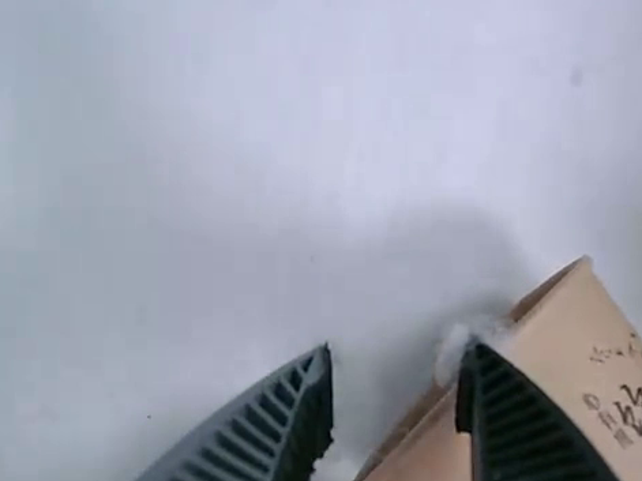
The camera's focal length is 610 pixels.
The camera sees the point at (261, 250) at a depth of one hundred seventy-nine millimetres.
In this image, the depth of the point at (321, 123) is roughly one hundred eighty-two millimetres.
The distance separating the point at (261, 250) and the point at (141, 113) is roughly fifty-five millimetres.
